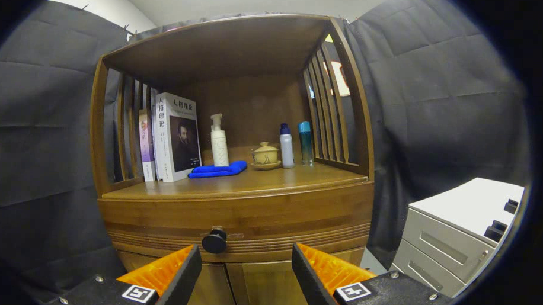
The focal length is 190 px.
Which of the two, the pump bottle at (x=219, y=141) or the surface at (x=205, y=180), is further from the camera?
the pump bottle at (x=219, y=141)
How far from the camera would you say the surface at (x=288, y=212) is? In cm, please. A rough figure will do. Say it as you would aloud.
twenty-nine centimetres
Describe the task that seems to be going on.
A two-fingered gripper seems to be approaching a wooden cabinet, perhaps to handle the items on its shelf or open its drawer, though no object is being held yet.
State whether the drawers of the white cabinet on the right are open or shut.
The drawers of the white cabinet are shut.
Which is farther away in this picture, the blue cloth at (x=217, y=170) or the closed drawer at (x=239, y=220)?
the blue cloth
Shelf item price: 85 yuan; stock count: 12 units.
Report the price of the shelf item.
The price of the shelf item is 85 yuan.
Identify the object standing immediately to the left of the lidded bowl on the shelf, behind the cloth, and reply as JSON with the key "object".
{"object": "white pump bottle"}
